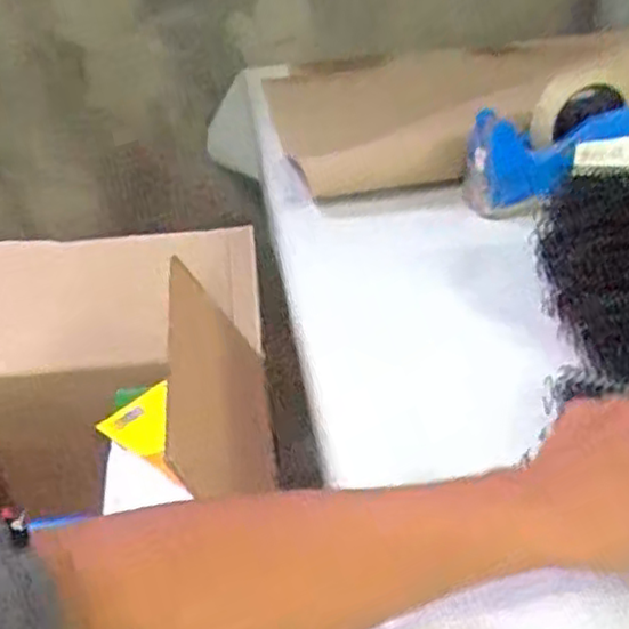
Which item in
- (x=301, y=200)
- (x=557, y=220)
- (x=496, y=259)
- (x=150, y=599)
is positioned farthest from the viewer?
(x=301, y=200)

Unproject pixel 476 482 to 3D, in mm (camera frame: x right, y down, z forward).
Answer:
(69, 72, 342)

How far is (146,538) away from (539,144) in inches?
20.74

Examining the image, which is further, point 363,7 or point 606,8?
point 363,7

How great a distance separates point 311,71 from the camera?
1134mm

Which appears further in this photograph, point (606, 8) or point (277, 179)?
point (606, 8)

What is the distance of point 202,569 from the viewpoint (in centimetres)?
32.0

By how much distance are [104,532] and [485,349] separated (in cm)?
41.9

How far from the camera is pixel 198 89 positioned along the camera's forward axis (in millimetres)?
1260

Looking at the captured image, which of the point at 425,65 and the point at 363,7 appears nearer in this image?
the point at 425,65

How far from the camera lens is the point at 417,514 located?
1.086ft

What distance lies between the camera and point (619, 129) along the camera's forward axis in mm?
716

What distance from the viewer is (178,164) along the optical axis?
1.357 metres

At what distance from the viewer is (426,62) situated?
3.774ft

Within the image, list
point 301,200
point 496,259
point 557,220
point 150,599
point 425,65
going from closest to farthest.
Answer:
1. point 150,599
2. point 557,220
3. point 496,259
4. point 301,200
5. point 425,65

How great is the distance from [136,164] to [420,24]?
513 millimetres

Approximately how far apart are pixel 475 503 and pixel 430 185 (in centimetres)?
47.3

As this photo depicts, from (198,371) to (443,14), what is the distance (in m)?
0.841

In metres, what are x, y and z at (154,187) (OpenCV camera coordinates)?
(-0.274, -0.217, 1.378)

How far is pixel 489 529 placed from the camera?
32.7cm

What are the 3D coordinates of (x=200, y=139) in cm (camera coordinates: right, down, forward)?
(-18.7, -28.6, 131.6)

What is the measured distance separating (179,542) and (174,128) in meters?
1.069

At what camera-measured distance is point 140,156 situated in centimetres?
132.7
